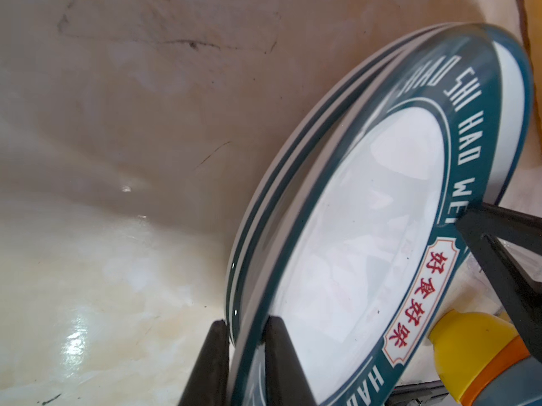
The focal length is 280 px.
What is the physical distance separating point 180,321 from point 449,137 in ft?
0.550

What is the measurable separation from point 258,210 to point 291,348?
41 mm

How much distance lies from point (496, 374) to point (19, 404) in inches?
16.27

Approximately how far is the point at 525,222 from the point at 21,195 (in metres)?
0.248

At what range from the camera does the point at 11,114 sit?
0.070m

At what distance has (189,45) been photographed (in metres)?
0.085

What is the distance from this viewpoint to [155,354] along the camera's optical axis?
0.150 m

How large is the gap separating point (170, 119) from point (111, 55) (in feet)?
0.084

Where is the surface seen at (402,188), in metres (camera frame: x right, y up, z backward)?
(0.073, 0.009, -0.166)

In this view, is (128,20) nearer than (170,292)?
Yes

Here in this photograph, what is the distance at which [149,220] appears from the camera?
4.30 inches

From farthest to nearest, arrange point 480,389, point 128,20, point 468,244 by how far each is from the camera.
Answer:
point 480,389
point 468,244
point 128,20

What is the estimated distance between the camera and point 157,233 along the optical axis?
11.4 centimetres

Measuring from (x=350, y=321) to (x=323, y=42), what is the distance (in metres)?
0.164

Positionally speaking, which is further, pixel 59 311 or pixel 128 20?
pixel 59 311

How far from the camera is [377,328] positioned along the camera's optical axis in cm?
22.4

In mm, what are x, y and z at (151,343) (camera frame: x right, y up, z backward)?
(-62, -67, -144)

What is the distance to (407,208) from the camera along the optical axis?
0.594 feet

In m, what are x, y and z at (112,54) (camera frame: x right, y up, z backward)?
(-0.047, 0.041, -0.075)

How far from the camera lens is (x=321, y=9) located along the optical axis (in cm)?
10.3

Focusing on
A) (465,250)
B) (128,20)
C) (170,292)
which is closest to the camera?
(128,20)

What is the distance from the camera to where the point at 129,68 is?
8.0cm

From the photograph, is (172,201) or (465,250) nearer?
(172,201)
